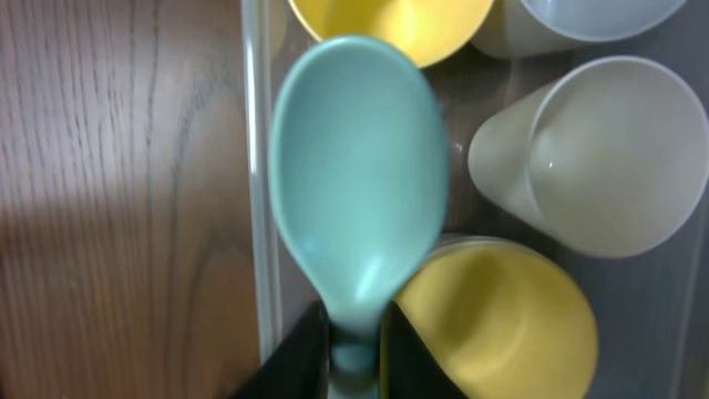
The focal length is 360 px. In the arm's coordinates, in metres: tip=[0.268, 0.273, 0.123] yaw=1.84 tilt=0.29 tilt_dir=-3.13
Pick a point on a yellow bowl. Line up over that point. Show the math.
Yellow bowl: at (495, 308)
Going straight down, the gripper lands at: (350, 330)
Offset right in the picture ≈ 0.083 m
Offset up in the picture ≈ -0.036 m, ignoring height (the point only appears above the landing spot because of the viewpoint)
Picture right, in the arm's axes = (cos(yaw), sin(yaw)) = (cos(1.84), sin(1.84)) = (-0.266, 0.964)
Picture up, in the arm's axes = (-sin(yaw), cos(yaw)) = (-0.964, -0.266)
Move = offset right × picture right + offset up × picture up = 0.083 × (-0.266, 0.964) + (-0.036) × (-0.964, -0.266) = (0.013, 0.090) m
Target = tip + move = (0.268, 0.273) + (0.013, 0.090) = (0.281, 0.363) m
Length of the move = √(0.013² + 0.090²) = 0.091 m
Already lined up (within 0.02 m)? 0.091 ≥ 0.02, so no
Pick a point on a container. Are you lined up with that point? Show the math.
Container: at (646, 289)
Going straight down, the gripper lands at: (350, 330)
Offset right in the picture ≈ 0.215 m
Offset up in the picture ≈ -0.049 m, ignoring height (the point only appears above the landing spot because of the viewpoint)
Picture right, in the arm's axes = (cos(yaw), sin(yaw)) = (cos(1.84), sin(1.84)) = (-0.266, 0.964)
Picture up, in the arm's axes = (-sin(yaw), cos(yaw)) = (-0.964, -0.266)
Move = offset right × picture right + offset up × picture up = 0.215 × (-0.266, 0.964) + (-0.049) × (-0.964, -0.266) = (-0.010, 0.220) m
Target = tip + move = (0.268, 0.273) + (-0.010, 0.220) = (0.258, 0.493) m
Length of the move = √((-0.010)² + 0.220²) = 0.220 m
Lined up (within 0.02 m)? 0.220 ≥ 0.02, so no
